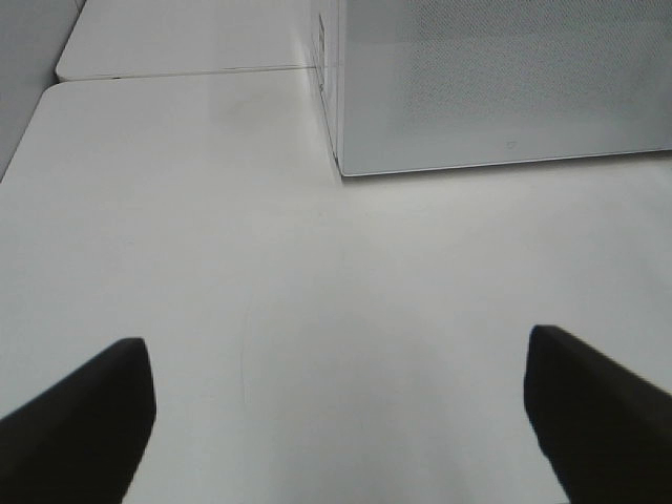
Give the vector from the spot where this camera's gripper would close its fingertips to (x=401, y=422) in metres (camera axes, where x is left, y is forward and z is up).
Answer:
(-0.048, 0.248, -0.105)

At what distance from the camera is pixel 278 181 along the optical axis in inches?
21.41

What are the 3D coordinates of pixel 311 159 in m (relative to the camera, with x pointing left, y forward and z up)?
(0.025, 0.569, 0.077)

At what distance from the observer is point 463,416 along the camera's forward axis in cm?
37.3

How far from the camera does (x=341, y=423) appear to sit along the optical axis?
36.9 cm

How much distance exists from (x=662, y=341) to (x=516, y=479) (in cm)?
17.4

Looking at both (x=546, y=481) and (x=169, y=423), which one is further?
(x=169, y=423)

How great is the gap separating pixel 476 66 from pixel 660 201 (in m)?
0.243

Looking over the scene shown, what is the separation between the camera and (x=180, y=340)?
415 mm

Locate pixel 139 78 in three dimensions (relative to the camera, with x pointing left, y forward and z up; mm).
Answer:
(253, 677, 196)

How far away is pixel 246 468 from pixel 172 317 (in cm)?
14.0

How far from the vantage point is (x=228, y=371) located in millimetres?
397

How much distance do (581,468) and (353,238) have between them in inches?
15.46

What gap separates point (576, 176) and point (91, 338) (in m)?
0.488

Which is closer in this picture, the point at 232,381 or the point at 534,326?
the point at 232,381

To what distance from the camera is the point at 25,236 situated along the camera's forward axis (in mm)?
489

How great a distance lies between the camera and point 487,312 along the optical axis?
43.3 cm

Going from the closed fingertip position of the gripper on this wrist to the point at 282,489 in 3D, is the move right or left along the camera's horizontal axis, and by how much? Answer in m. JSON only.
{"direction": "left", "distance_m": 0.033}

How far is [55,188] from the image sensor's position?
534 millimetres

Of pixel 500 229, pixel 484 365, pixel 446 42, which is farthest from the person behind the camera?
pixel 500 229

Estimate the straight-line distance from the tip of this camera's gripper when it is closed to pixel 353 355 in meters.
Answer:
0.293

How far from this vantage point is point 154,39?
743mm

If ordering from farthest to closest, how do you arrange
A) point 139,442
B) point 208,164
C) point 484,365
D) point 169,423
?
point 208,164 → point 484,365 → point 169,423 → point 139,442

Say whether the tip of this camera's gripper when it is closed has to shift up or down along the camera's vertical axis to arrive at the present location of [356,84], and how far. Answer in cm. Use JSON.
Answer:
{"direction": "up", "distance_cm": 15.8}

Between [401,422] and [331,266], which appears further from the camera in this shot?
[331,266]

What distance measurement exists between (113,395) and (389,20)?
0.379 m

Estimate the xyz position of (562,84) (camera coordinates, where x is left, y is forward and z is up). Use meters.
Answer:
(-0.210, 0.480, 0.133)
